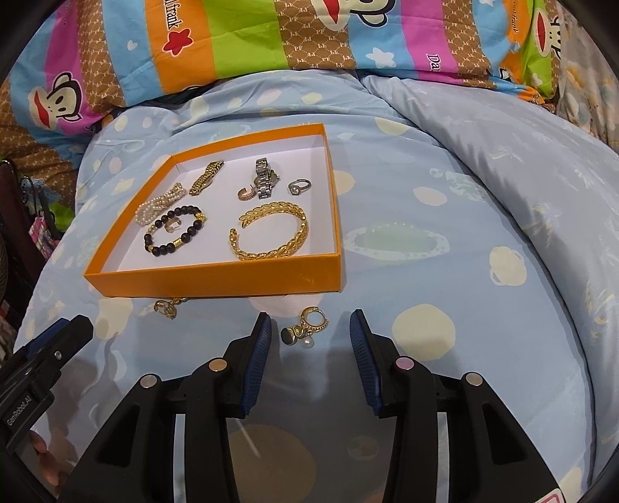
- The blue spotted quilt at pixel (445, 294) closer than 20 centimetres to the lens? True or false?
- True
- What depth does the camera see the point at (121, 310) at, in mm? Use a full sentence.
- Along the camera's viewing axis, the point at (121, 310) is 145 millimetres out.
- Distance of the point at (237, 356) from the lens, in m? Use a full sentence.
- From where the picture was taken, the point at (237, 356) is about 0.08 metres away.
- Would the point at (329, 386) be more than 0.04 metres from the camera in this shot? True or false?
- True
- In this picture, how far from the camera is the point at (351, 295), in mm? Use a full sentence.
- From the viewpoint of this photo, the point at (351, 295) is 133 millimetres away.
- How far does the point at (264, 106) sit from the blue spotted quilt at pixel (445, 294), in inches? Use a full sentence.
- A straight line from the blue spotted quilt at pixel (445, 294) to the point at (264, 106) would be 15 inches long.
